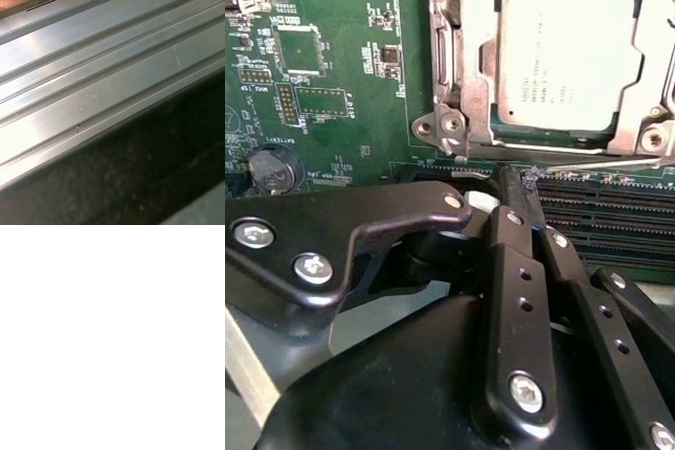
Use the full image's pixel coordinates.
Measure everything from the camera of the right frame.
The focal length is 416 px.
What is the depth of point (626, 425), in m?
0.07
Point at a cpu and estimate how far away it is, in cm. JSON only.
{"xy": [569, 55], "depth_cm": 12.8}
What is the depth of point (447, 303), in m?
0.09
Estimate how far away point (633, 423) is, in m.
0.07
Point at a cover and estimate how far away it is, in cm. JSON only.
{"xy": [472, 66], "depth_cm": 13.5}
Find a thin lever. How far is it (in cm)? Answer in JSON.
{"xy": [616, 161], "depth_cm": 14.6}
